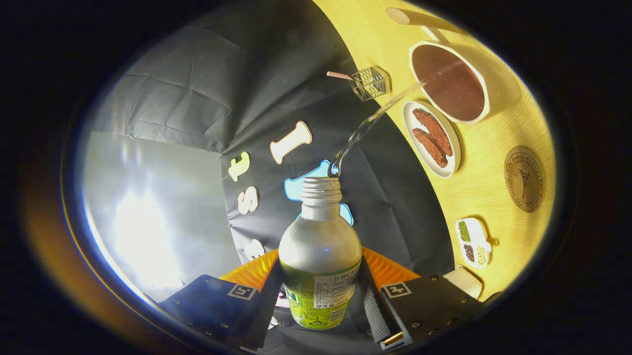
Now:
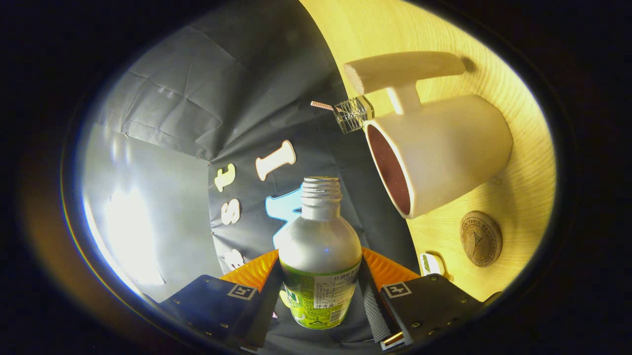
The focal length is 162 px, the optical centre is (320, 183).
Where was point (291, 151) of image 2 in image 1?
[306, 131]
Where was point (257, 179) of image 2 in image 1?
[273, 163]
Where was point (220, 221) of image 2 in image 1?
[238, 211]
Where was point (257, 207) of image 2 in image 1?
[276, 192]
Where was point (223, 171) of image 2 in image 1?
[236, 161]
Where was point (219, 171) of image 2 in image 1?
[232, 161]
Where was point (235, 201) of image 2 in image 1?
[251, 188]
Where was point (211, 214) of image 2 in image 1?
[227, 206]
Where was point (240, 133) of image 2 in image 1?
[251, 121]
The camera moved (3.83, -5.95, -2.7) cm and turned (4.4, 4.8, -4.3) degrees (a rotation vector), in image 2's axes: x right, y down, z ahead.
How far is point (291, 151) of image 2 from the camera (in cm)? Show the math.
Same point in image 1: (306, 131)
Lens distortion: too large to triangulate
Depth ≈ 85.3 cm
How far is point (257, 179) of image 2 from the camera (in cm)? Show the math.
Same point in image 1: (273, 163)
Lens distortion: small
With the camera's turn undone = (273, 163) rotated by (-4.4, -4.8, 4.3) degrees = (260, 171)
Disparity in y = 171 - 179 = -8 px, too small to triangulate
Depth ≈ 91.7 cm
